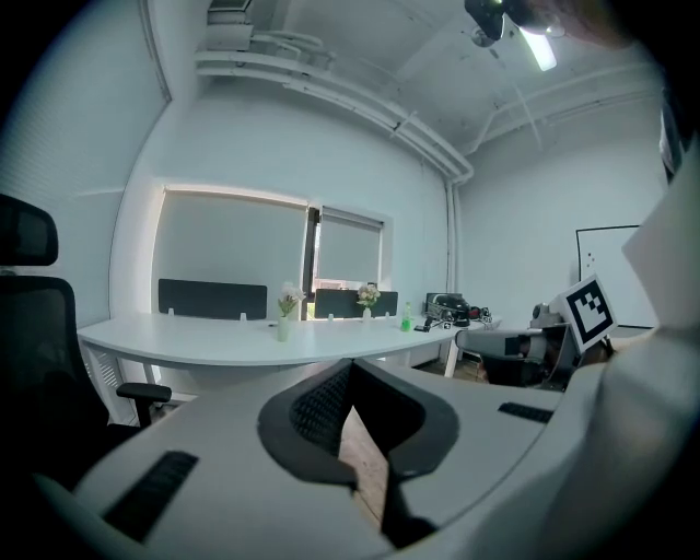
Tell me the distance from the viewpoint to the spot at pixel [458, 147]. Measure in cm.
about 173.8 centimetres

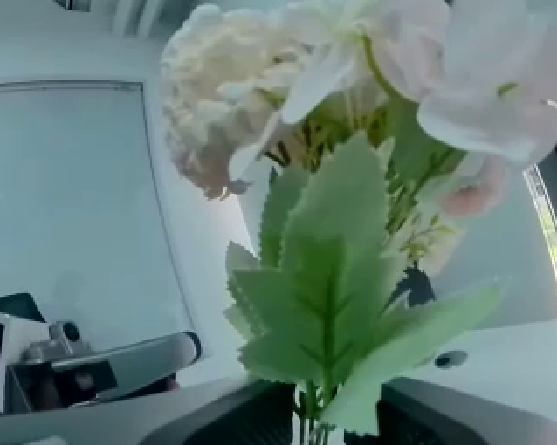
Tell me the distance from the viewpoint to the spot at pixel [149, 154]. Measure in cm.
about 136.5 centimetres

